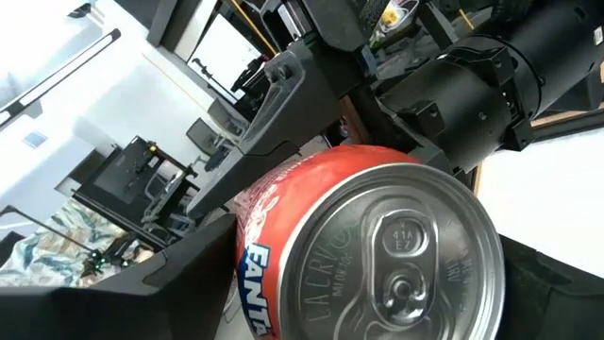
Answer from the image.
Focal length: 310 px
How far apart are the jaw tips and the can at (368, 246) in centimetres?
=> 3.9 cm
